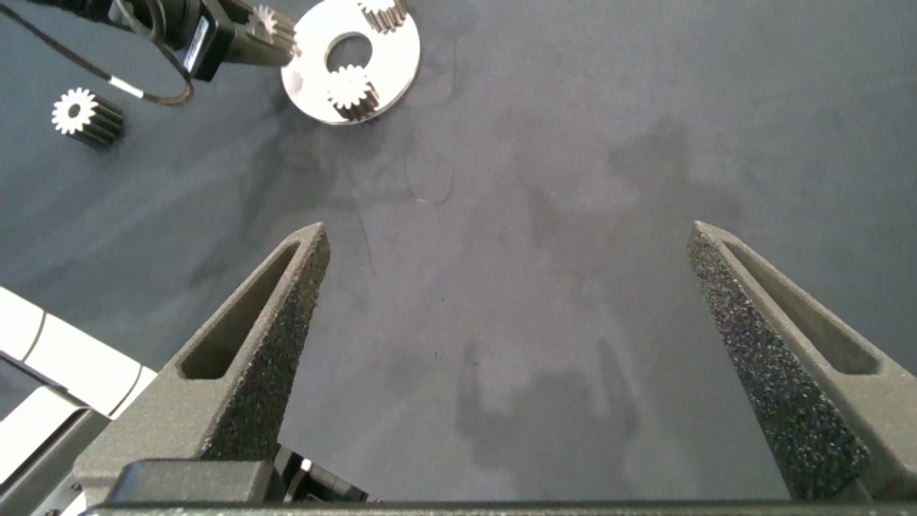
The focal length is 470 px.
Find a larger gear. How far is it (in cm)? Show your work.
Pixel: (79, 113)
Opposite edges: (80, 139), (96, 95)
Apparent size = √((96 - 80)² + (139 - 95)²) = 47 px
Physical size ≈ 4.7 cm
Depth = focal length × physical size / apparent size = 470 × 4.7 / 47 = 47.0 cm
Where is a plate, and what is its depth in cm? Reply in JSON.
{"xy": [393, 58], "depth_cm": 42.3}
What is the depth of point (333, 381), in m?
0.384
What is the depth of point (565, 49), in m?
0.407
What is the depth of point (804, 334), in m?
0.091
